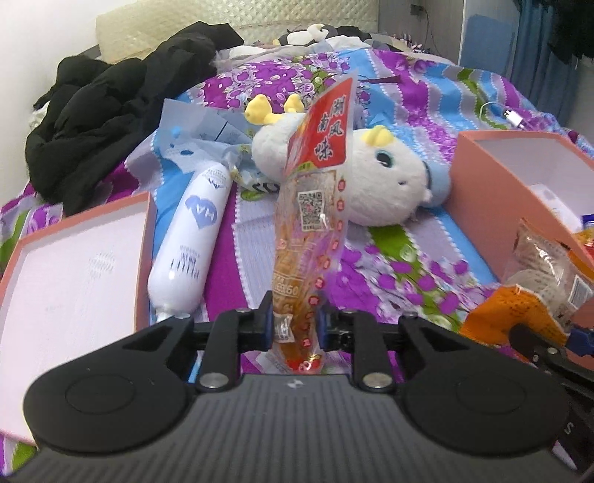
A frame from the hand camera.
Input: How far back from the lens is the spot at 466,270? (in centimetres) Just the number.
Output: 29
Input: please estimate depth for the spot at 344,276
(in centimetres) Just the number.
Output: 29
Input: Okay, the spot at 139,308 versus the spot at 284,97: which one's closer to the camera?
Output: spot at 139,308
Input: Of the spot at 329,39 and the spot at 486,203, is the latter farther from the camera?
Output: No.
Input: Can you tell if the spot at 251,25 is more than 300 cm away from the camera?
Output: No.
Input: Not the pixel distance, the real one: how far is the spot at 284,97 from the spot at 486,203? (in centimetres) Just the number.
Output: 37
